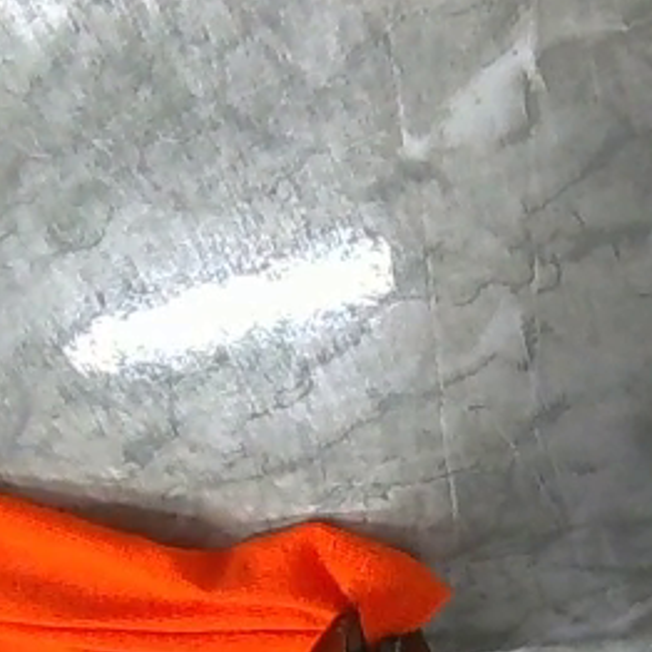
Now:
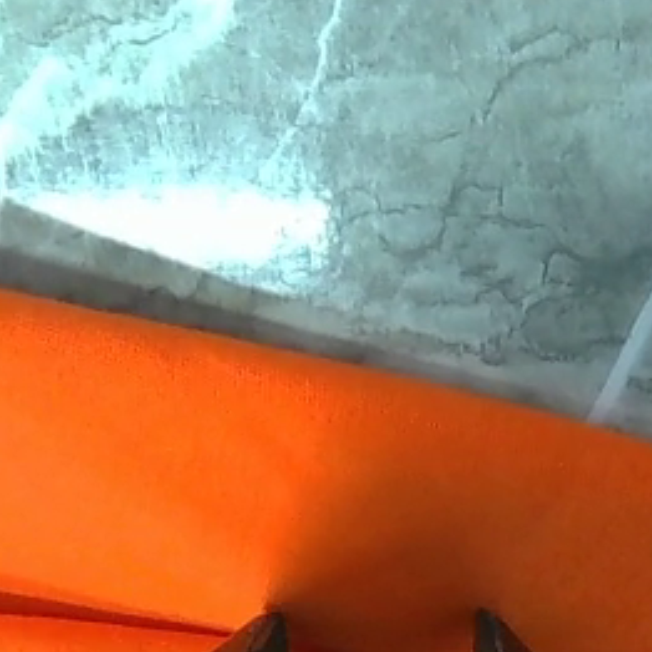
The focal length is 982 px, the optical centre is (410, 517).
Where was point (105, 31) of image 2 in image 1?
out of view
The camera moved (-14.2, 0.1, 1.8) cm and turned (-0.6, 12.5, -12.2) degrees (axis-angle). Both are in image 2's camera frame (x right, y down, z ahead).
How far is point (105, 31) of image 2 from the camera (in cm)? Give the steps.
Match in image 1: out of view, so can't triangulate
Estimated depth ≈ 10.7 cm
